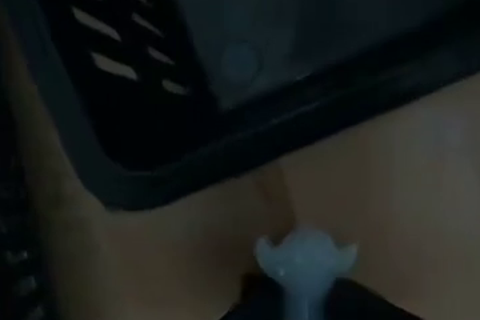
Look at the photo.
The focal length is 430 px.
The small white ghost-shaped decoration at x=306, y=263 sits 2 centimeters from the gripper's fingertips.
